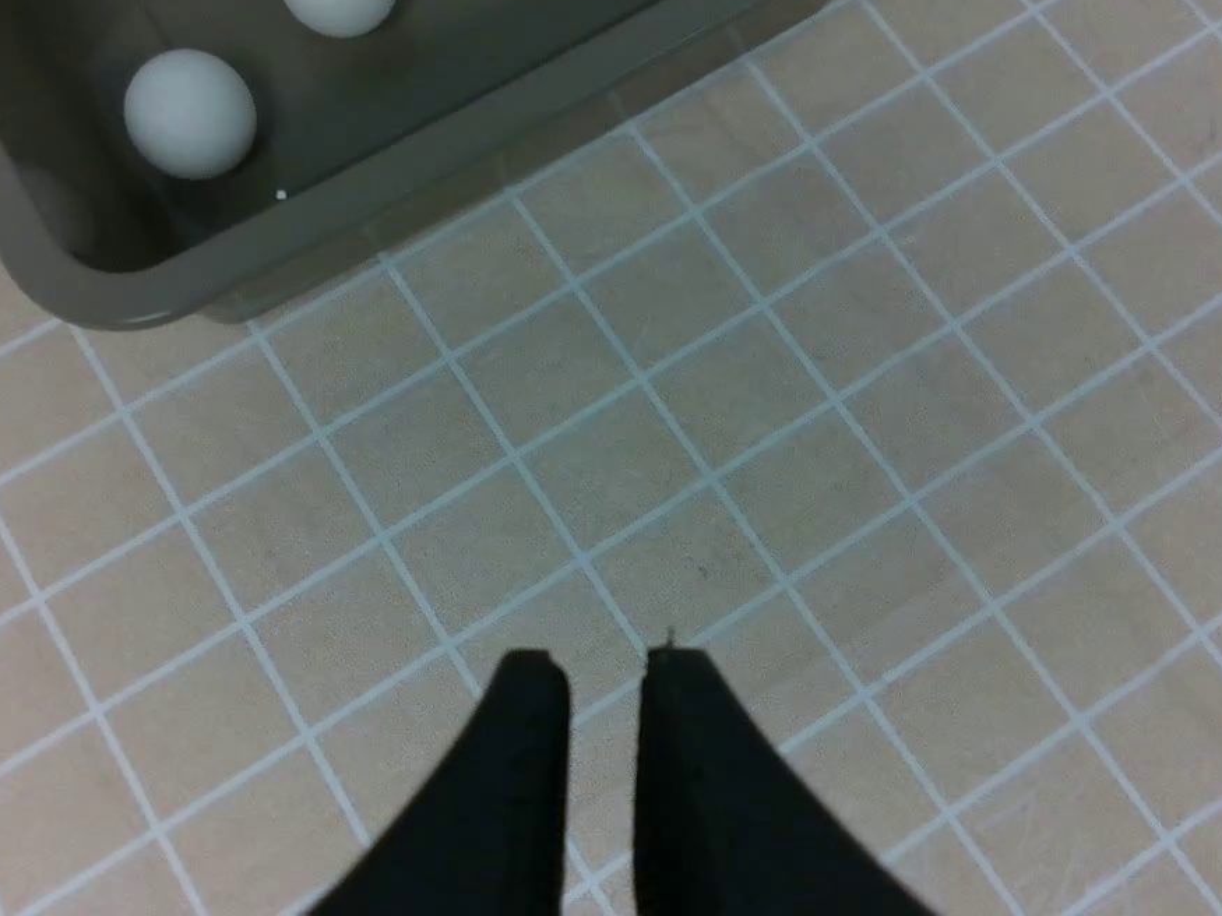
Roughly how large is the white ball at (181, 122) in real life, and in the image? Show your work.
Real size ~ 3.9 cm
Edges: (146, 158), (234, 70)
Apparent size = sqrt((234 - 146)**2 + (158 - 70)**2) = 124 px
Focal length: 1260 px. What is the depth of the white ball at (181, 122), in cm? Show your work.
Distance = focal length * real size / apparent size = 1260 * 3.9 / 124 = 39.6 cm
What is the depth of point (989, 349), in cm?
40.8
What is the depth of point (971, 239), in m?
0.42
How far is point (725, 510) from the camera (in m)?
0.39
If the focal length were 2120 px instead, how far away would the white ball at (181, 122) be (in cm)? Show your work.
Distance = focal length * real size / apparent size = 2120 * 3.9 / 124 = 66.7 cm
